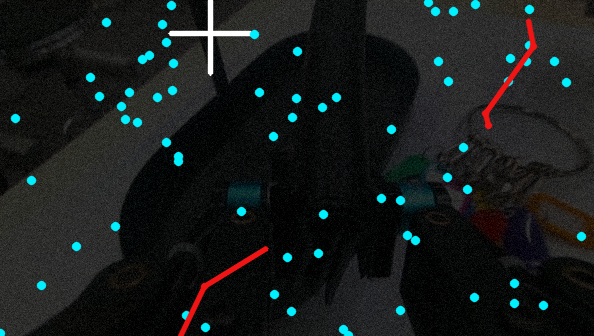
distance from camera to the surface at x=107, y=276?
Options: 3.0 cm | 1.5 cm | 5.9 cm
5.9 cm
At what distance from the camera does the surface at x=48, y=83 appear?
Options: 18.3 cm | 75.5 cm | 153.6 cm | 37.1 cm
153.6 cm
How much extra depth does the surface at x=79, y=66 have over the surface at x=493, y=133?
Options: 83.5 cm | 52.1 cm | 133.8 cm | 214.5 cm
133.8 cm
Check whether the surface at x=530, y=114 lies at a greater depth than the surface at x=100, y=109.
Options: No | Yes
No
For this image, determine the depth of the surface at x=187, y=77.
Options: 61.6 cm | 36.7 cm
36.7 cm
